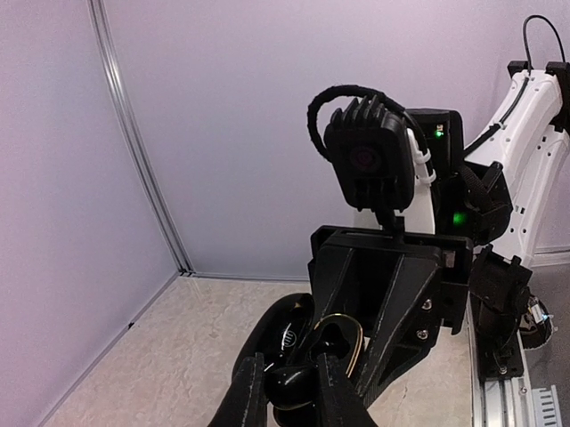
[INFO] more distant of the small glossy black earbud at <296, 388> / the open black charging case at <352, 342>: the open black charging case
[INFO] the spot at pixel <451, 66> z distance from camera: 44.6 cm
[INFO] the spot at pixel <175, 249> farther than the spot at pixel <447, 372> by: 49.2 cm
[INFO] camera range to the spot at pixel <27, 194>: 48.2 cm
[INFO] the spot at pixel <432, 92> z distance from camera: 48.0 cm
